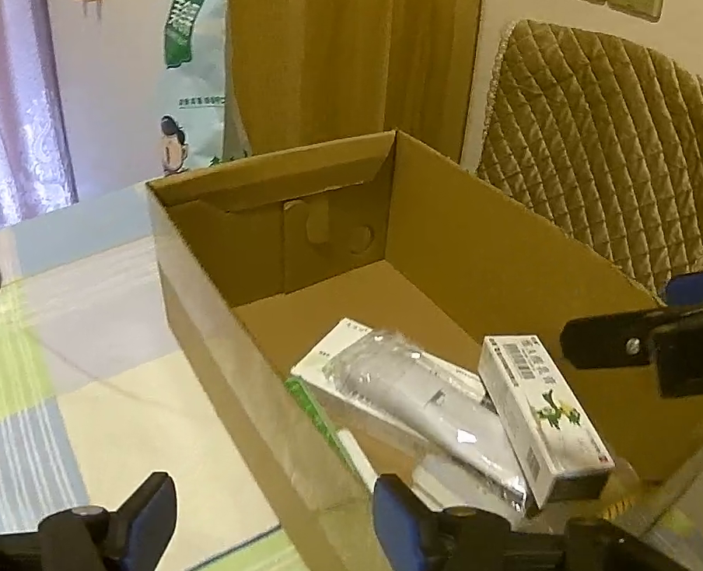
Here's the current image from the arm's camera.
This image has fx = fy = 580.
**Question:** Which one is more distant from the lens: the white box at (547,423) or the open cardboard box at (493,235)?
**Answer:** The open cardboard box

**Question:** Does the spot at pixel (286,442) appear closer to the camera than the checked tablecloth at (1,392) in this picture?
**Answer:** Yes

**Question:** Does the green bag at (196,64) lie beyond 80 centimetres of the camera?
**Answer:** No

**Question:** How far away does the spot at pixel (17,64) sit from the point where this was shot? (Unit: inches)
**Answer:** 44.0 inches

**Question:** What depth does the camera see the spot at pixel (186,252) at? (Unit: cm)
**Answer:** 30.9 centimetres

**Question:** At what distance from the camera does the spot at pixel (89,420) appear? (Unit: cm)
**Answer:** 35.8 centimetres

